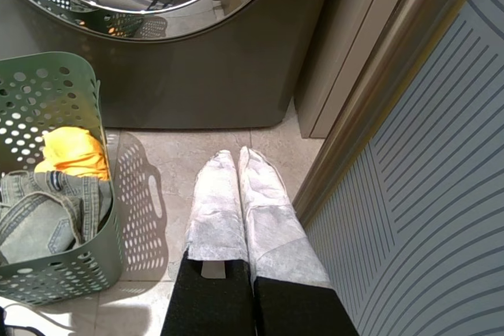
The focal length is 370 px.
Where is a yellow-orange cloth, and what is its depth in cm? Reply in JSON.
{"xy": [74, 149], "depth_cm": 75.8}
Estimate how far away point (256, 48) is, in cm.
72.8
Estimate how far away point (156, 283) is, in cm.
75.7
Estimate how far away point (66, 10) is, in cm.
64.7
